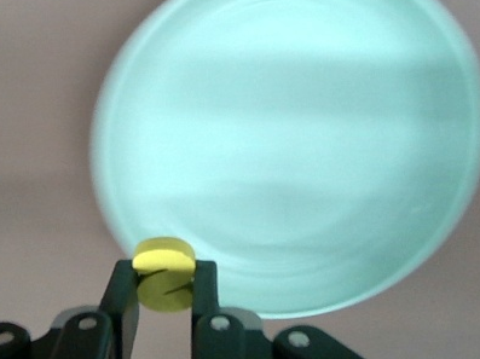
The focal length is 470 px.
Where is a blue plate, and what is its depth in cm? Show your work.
Pixel: (290, 120)
Opposite edges: (128, 41), (458, 218)
Apparent size = sqrt((458 - 128)^2 + (218 - 41)^2) = 374 px
True size ≈ 19.7 cm
Distance from the camera = focal length * true size / apparent size = 470 * 19.7 / 374 = 24.8 cm
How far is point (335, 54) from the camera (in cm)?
24.5
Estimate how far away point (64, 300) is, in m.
0.289
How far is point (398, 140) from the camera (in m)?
0.260
